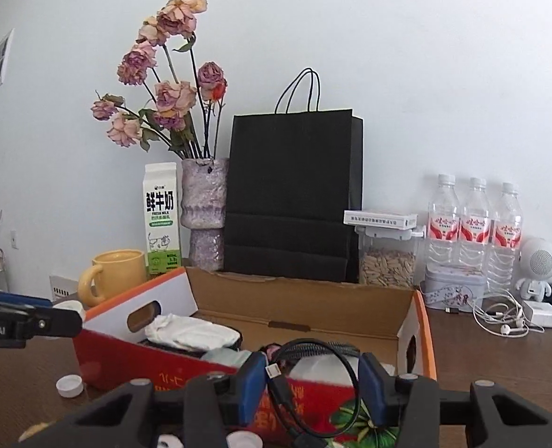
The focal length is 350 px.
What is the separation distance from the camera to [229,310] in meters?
0.48

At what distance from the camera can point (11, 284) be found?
1.46 metres

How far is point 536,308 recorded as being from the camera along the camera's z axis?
1.427 ft

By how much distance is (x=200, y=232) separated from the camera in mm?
734

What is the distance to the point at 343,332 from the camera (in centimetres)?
43.0

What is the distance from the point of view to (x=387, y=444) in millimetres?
197

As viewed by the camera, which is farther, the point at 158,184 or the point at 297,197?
the point at 158,184

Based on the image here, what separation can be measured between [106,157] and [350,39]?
0.77 m

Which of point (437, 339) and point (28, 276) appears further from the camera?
point (28, 276)

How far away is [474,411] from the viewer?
0.07 metres

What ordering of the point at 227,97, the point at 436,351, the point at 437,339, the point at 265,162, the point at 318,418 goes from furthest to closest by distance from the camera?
the point at 227,97, the point at 265,162, the point at 437,339, the point at 436,351, the point at 318,418

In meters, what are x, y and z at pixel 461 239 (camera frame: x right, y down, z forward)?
(0.333, 0.020, 0.572)

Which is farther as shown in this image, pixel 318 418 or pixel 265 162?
pixel 265 162

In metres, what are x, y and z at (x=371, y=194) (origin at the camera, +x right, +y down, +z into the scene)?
(0.190, -0.062, 0.683)

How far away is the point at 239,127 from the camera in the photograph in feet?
2.22

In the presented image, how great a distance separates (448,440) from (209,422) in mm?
253

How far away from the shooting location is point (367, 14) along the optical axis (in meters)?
0.64

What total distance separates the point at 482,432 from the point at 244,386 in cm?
6.8

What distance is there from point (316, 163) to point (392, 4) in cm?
40.7

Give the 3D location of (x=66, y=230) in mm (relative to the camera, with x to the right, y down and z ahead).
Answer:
(-779, -4, 1131)

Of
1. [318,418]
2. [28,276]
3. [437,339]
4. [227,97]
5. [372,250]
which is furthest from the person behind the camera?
[28,276]

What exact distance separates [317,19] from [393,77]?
0.729 feet

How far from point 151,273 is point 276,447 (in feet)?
1.83
